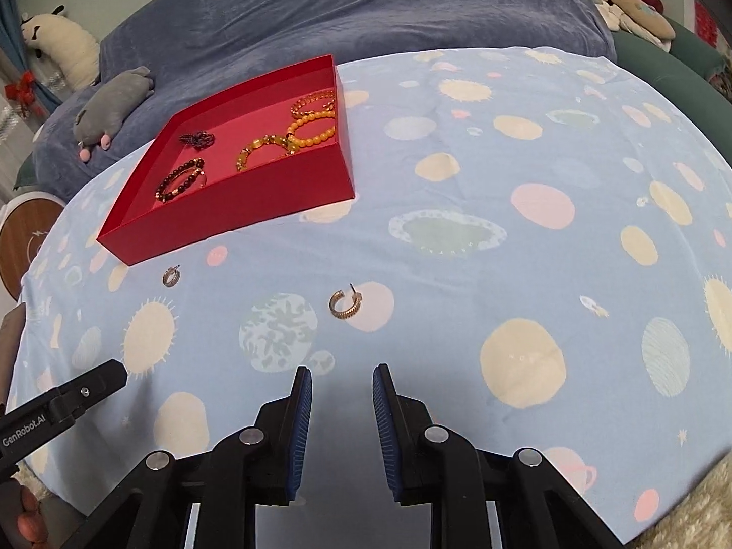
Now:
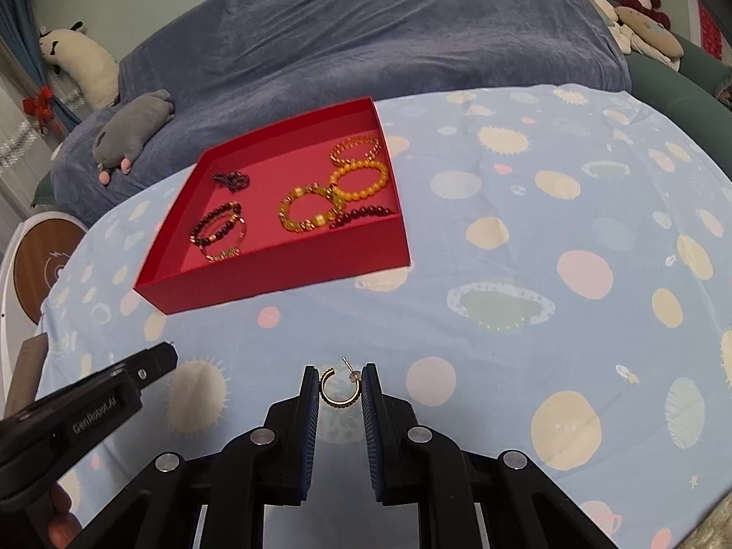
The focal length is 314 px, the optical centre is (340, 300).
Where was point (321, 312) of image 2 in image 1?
[265, 247]
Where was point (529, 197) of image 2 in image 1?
[485, 137]
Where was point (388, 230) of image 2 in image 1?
[330, 162]
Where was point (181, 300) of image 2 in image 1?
[141, 248]
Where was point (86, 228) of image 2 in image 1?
[65, 204]
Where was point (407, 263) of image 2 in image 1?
[352, 196]
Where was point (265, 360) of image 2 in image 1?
[211, 295]
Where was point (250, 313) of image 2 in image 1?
[201, 253]
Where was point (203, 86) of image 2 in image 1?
[183, 61]
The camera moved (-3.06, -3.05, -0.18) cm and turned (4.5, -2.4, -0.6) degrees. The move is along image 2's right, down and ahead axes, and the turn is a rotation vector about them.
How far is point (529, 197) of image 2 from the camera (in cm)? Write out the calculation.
Match in image 1: (485, 137)
Lens distortion: too large to triangulate
Depth ≈ 22.9 cm
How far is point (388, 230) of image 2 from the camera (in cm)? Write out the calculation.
Match in image 1: (330, 162)
Lens distortion: too large to triangulate
Depth ≈ 19.5 cm
